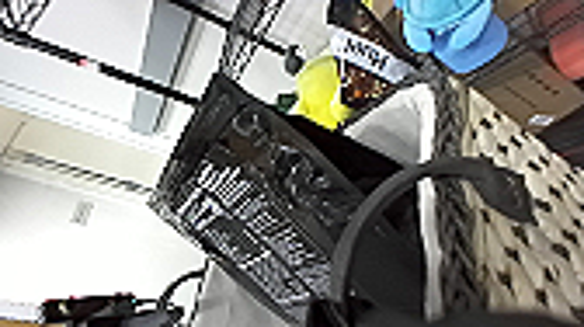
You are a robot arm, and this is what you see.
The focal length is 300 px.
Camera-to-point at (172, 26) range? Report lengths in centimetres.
103.9 cm
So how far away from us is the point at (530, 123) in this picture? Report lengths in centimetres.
78.0 cm
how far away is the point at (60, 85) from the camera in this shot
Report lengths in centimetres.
141.3 cm
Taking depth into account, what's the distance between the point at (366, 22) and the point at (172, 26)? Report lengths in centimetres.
70.7 cm
